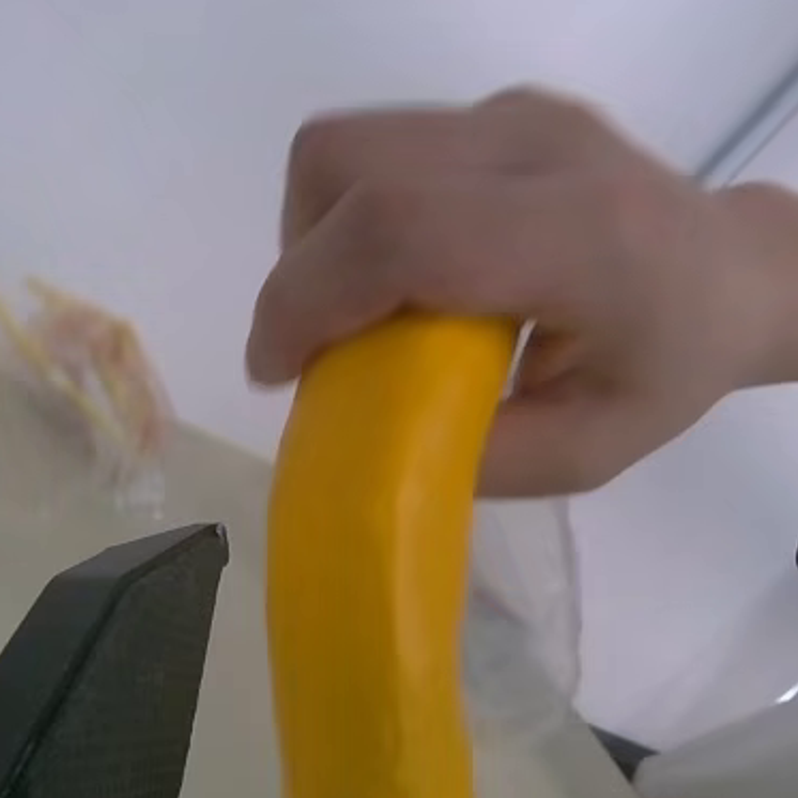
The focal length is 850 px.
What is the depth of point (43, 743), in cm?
6.1
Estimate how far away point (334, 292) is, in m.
0.13
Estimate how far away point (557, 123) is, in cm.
14.9
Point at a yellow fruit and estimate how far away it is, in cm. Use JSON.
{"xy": [369, 520], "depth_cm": 11.6}
